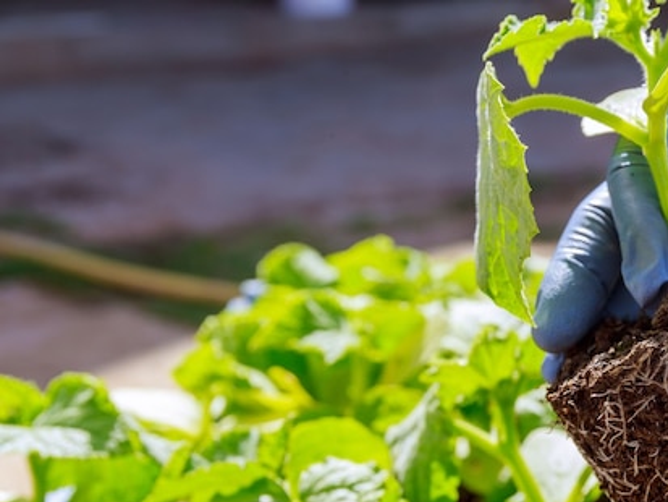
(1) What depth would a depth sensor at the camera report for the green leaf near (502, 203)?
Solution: 55.4 centimeters
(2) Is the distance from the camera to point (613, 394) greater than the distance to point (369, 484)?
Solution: nope
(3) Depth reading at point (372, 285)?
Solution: 94.5 centimeters
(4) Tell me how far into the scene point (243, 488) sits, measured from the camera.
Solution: 70.6 centimeters
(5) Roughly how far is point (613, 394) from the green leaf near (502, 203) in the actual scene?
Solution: 6.2 centimeters
